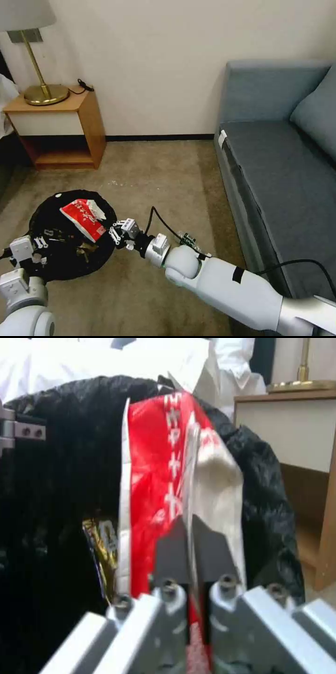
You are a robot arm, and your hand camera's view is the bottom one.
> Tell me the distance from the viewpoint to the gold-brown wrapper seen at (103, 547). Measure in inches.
Roughly 11.3 in.
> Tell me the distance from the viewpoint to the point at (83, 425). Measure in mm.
I'd say 239 mm.
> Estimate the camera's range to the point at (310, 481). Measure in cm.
The depth is 96.7 cm.
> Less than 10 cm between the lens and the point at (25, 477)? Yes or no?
no
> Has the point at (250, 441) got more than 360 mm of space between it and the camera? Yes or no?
no
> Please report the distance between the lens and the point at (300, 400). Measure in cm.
Estimated at 67.3 cm.
